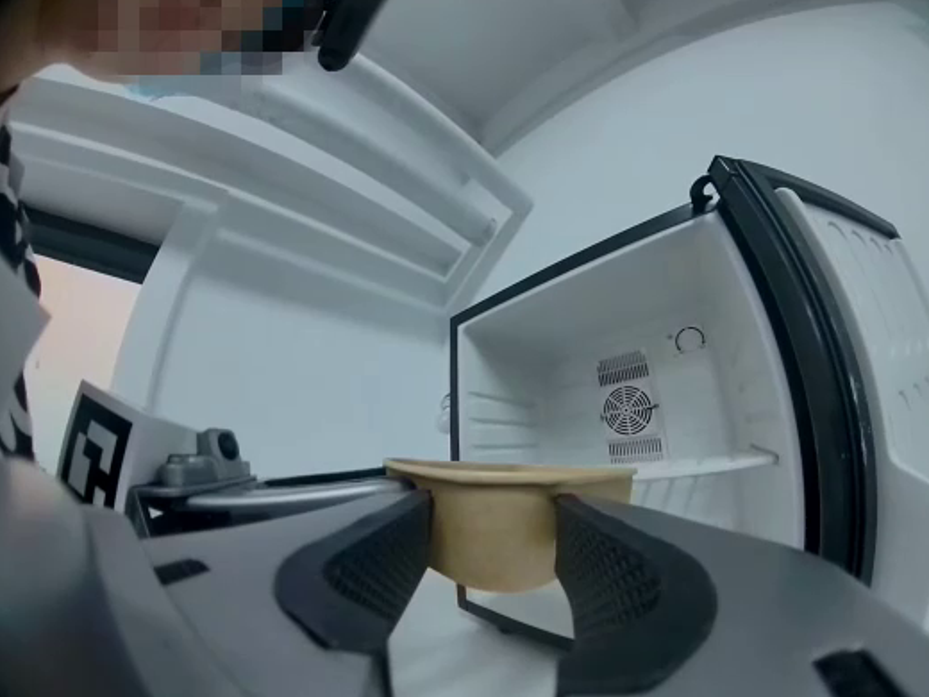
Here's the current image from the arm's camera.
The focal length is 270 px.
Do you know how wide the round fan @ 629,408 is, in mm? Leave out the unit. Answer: 81
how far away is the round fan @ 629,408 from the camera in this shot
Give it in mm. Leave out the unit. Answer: 424
